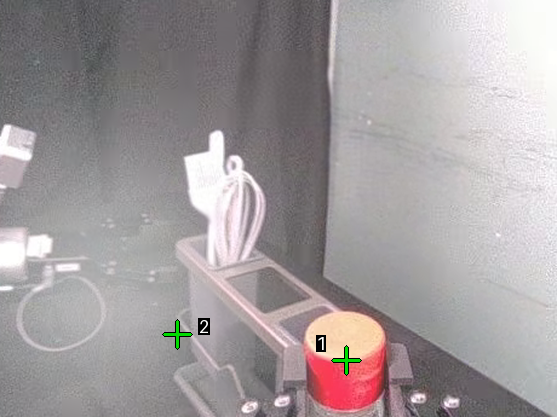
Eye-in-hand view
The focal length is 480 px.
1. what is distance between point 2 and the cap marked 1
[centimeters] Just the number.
48.2
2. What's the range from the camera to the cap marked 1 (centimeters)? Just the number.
13.8
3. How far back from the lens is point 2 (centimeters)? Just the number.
58.7
